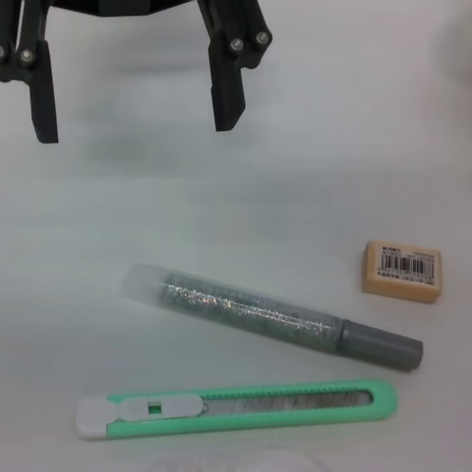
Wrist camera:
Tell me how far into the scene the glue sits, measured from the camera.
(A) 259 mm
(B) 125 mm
A

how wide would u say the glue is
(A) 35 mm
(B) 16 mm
B

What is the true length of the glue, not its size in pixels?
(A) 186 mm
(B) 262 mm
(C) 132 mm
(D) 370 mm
C

